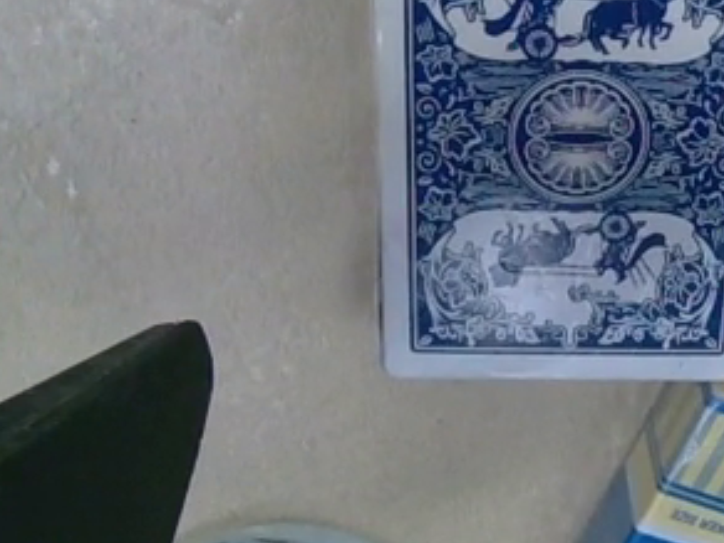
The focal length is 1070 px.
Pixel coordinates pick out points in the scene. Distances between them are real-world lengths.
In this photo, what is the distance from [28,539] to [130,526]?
0.024 m

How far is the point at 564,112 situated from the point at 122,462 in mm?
82

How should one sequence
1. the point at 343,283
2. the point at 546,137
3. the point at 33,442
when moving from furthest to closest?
the point at 343,283
the point at 546,137
the point at 33,442

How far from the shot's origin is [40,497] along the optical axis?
110 millimetres

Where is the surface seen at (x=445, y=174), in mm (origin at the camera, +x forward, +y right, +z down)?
(173, 14, -16)

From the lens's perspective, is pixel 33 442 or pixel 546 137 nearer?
pixel 33 442

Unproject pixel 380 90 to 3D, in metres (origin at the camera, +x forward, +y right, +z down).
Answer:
(0.168, 0.003, -0.028)

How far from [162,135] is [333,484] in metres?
0.080

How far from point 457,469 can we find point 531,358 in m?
0.045

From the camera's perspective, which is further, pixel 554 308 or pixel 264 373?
pixel 264 373

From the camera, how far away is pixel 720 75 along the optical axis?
15.9 centimetres

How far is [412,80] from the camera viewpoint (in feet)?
0.546

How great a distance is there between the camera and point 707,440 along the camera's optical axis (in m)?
0.188

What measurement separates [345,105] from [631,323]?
2.46 inches

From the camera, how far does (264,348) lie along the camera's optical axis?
8.43 inches

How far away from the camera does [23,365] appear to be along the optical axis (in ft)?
0.729

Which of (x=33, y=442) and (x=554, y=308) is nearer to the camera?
(x=33, y=442)

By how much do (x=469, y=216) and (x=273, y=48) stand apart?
4.5cm

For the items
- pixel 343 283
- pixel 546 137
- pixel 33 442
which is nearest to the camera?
pixel 33 442

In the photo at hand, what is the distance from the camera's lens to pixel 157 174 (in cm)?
20.0

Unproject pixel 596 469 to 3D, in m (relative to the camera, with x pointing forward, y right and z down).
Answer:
(0.219, 0.048, 0.041)

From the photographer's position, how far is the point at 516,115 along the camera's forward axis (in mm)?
167

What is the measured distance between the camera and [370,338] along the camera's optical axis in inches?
8.30
